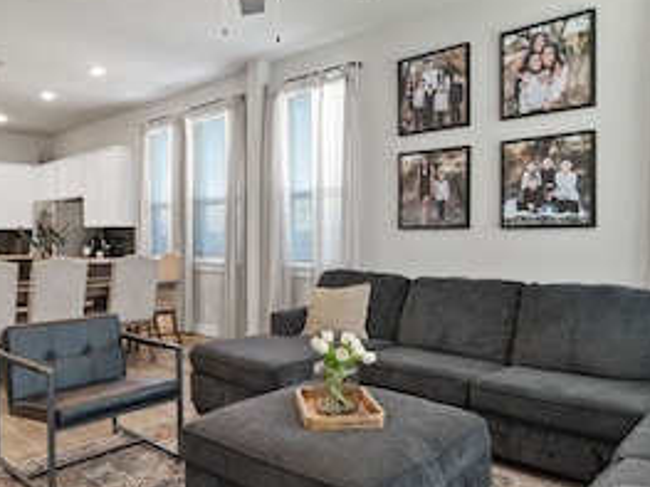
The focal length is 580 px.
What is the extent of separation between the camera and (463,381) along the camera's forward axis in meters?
3.08

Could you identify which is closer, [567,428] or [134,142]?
[567,428]

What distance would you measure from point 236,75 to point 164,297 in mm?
2375

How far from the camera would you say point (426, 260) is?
14.4ft

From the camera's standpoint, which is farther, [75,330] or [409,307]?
[409,307]

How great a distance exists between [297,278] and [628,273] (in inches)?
106

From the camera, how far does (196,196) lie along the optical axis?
6316 millimetres

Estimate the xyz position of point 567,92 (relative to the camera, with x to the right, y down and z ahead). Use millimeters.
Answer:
(1484, -940, 3619)

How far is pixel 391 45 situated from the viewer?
179 inches

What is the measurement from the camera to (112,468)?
2847mm

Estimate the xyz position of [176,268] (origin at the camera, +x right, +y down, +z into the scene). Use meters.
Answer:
(-1.56, 0.25, 5.91)

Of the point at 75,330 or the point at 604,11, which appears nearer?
the point at 75,330

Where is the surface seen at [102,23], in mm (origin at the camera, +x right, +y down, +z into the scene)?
(-1741, -1708, 4362)

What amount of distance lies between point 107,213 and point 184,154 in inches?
65.1

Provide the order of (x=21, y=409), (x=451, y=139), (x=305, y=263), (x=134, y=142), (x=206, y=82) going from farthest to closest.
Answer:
(x=134, y=142), (x=206, y=82), (x=305, y=263), (x=451, y=139), (x=21, y=409)

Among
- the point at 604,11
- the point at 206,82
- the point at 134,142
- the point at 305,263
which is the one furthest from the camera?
the point at 134,142

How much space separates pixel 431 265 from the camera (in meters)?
4.36

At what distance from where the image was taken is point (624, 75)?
3407 mm

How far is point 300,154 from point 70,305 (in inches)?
90.6

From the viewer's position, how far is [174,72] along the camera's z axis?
5.73 m

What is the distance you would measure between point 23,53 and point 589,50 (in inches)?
180

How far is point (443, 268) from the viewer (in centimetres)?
429

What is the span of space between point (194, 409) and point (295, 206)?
211cm
